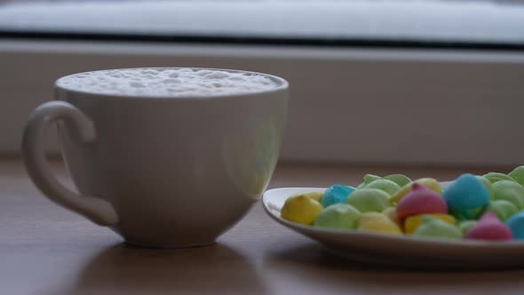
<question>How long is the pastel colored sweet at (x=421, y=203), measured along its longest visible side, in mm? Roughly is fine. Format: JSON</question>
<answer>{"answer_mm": 22}</answer>
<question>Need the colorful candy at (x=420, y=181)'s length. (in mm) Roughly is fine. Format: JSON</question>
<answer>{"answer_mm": 25}</answer>
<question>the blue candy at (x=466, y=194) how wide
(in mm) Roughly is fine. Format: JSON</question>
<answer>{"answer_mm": 21}</answer>
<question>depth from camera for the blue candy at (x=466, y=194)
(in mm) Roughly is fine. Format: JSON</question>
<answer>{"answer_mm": 604}</answer>
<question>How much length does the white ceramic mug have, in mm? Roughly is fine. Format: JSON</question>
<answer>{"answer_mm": 114}</answer>
